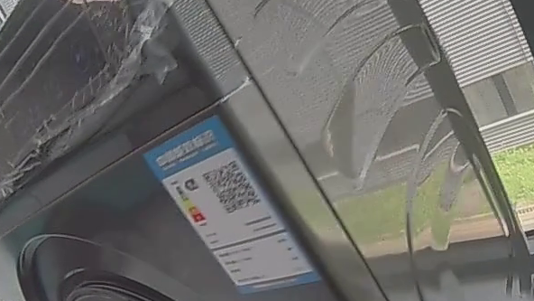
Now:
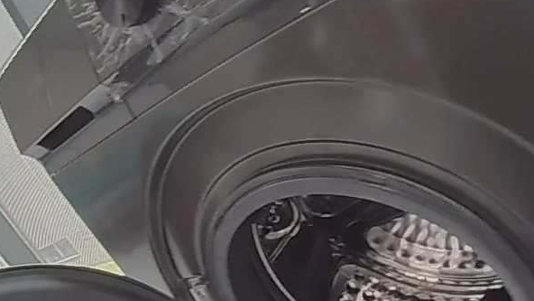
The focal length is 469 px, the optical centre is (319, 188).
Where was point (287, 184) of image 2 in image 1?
[96, 298]
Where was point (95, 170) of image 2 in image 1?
out of view
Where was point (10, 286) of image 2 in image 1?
out of view
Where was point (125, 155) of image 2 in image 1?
[3, 258]
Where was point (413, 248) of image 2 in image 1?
out of view
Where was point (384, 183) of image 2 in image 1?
out of view
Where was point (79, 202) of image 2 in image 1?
out of view
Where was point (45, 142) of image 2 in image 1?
out of view
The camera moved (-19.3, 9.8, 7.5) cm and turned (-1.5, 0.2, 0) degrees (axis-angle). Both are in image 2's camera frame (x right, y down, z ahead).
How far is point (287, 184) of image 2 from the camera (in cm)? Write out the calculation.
Same point in image 1: (96, 298)
Lens distortion: too large to triangulate
Depth by eye ≈ 35.0 cm
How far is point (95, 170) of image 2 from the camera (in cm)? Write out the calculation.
Same point in image 1: out of view, so can't triangulate
Depth by eye ≈ 44.0 cm
